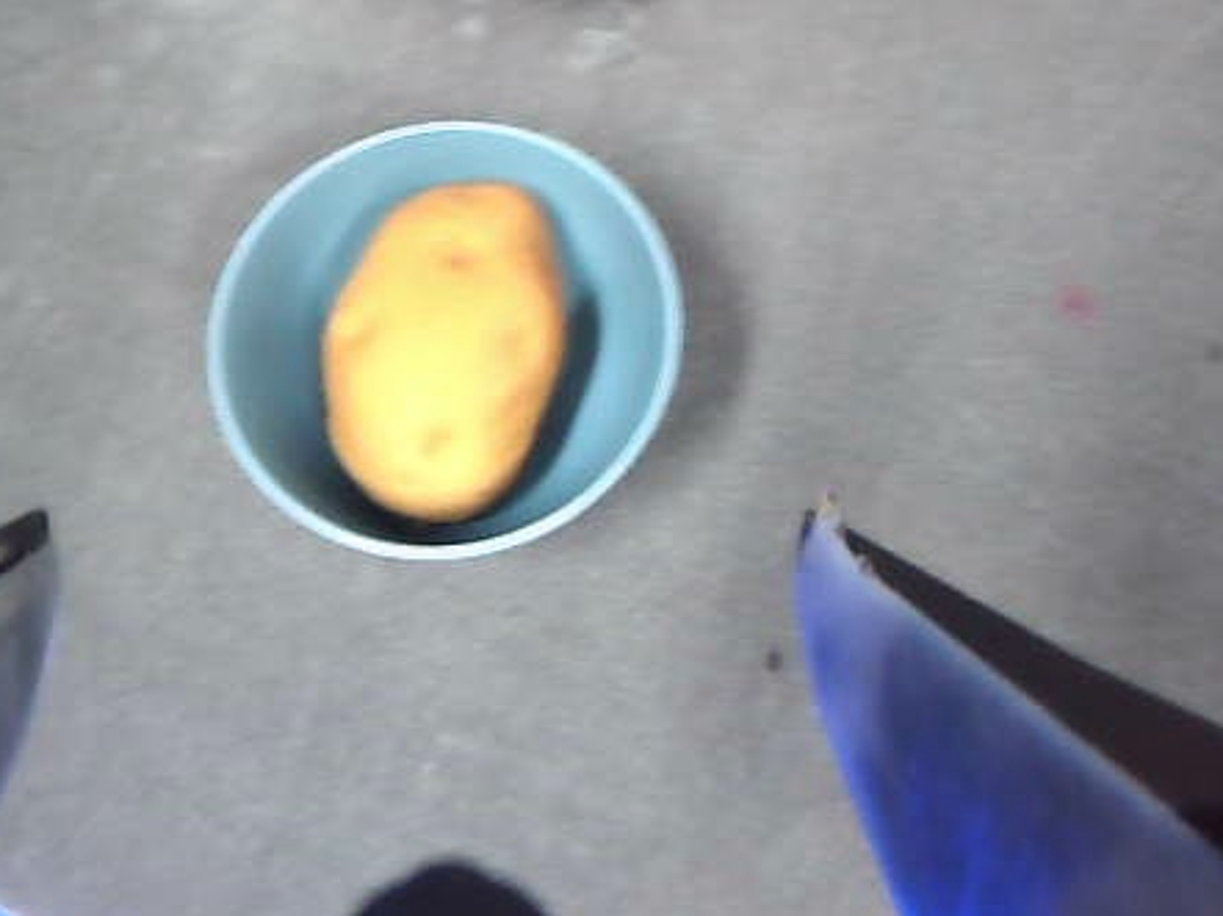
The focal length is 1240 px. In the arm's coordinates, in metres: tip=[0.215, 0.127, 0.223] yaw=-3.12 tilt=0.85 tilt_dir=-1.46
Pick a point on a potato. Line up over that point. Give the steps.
Potato: pixel (444, 344)
Going straight down, the gripper lands at: (505, 784)
Gap right in the picture ≈ -0.011 m
Gap up in the picture ≈ 0.098 m
Picture right, in the arm's axes = (cos(yaw), sin(yaw)) = (cos(-3.12), sin(-3.12)) = (-1.000, -0.022)
Picture up, in the arm's axes = (-sin(yaw), cos(yaw)) = (0.022, -1.000)
Move = gap right × picture right + gap up × picture up = -0.011 × (-1.000, -0.022) + 0.098 × (0.022, -1.000) = (0.013, -0.098) m
Goal = tip + move = (0.215, 0.127) + (0.013, -0.098) = (0.228, 0.029) m
Distance to move = √(0.013² + (-0.098)²) = 0.099 m
Lined up to begin with (within 0.02 m)? 0.099 ≥ 0.02, so no
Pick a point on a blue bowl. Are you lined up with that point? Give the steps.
Blue bowl: pixel (264, 369)
Going straight down, the gripper lands at: (505, 784)
Gap right in the picture ≈ -0.062 m
Gap up in the picture ≈ 0.101 m
Picture right, in the arm's axes = (cos(yaw), sin(yaw)) = (cos(-3.12), sin(-3.12)) = (-1.000, -0.022)
Picture up, in the arm's axes = (-sin(yaw), cos(yaw)) = (0.022, -1.000)
Move = gap right × picture right + gap up × picture up = -0.062 × (-1.000, -0.022) + 0.101 × (0.022, -1.000) = (0.064, -0.100) m
Goal = tip + move = (0.215, 0.127) + (0.064, -0.100) = (0.279, 0.027) m
Distance to move = √(0.064² + (-0.100)²) = 0.119 m
Lined up (within 0.02 m)? 0.119 ≥ 0.02, so no
